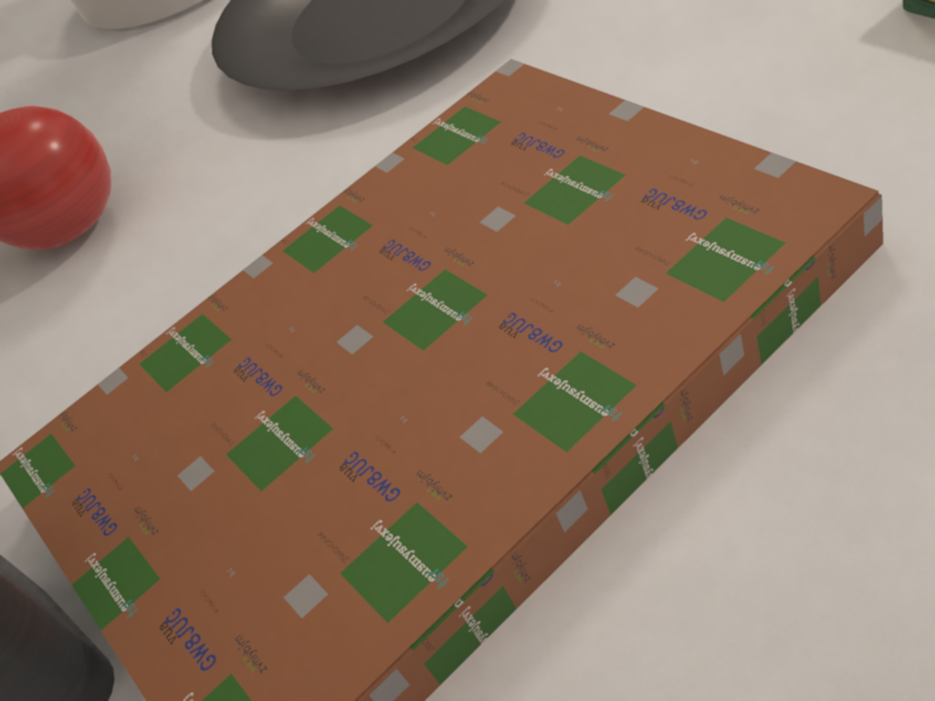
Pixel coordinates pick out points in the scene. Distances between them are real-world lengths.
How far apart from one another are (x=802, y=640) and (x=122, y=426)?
0.21m

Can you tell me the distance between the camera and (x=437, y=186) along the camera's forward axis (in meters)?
0.36

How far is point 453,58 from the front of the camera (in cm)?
45.0

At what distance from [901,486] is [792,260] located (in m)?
0.07

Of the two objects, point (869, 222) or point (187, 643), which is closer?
point (187, 643)

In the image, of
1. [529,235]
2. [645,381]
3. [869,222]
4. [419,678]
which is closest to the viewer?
[419,678]

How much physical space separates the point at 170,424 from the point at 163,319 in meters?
0.08

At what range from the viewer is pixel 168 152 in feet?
1.55

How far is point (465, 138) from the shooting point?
371 mm

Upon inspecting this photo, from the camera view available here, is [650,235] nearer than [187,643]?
No

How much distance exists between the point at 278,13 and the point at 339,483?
0.32 meters

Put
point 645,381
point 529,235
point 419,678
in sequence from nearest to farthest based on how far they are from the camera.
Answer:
point 419,678 → point 645,381 → point 529,235

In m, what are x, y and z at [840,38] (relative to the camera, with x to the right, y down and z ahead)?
(0.136, -0.114, 0.375)

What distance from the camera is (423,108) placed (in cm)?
43.1

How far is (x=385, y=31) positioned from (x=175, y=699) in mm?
326

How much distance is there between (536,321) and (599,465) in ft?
0.18

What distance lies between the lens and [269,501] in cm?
28.5

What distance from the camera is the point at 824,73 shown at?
36.5 centimetres

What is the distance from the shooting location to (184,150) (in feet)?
1.54

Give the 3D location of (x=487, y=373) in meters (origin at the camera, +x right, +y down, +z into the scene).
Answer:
(0.006, 0.007, 0.291)

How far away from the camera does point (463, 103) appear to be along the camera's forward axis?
15.20 inches

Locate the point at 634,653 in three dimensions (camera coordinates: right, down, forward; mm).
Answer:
(40, 72, 245)

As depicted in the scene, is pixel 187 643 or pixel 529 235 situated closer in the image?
pixel 187 643
